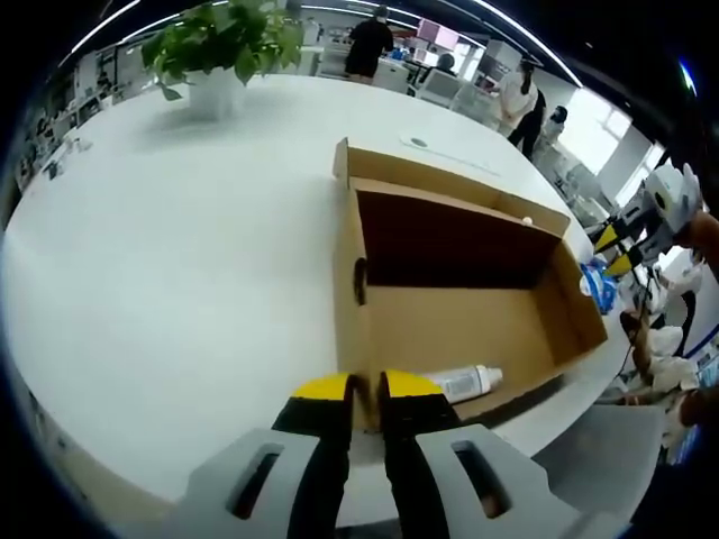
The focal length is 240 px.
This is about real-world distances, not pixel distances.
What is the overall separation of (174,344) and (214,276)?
7.4 cm

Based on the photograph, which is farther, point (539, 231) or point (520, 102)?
point (520, 102)

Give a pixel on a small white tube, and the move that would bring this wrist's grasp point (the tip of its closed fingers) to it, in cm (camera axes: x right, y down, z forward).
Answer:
(463, 382), offset (7.8, 4.0, 3.7)

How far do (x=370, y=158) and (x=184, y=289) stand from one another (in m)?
0.270

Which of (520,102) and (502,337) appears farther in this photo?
(520,102)

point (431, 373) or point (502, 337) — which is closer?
point (431, 373)

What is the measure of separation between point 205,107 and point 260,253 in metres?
0.432

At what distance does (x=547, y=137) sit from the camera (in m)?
2.787

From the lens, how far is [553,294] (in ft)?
0.832

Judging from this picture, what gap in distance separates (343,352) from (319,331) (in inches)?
1.61

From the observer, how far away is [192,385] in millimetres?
129

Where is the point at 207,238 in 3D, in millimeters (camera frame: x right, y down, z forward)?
(-169, -30, 206)

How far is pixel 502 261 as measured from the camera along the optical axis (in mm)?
254

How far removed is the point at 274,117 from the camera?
40.6cm

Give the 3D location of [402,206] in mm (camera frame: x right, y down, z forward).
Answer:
(26, -47, 177)

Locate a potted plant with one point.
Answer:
(219, 51)

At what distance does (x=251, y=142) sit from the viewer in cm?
32.8

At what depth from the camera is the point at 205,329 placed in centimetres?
15.8

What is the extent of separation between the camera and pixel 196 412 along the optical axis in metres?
0.118
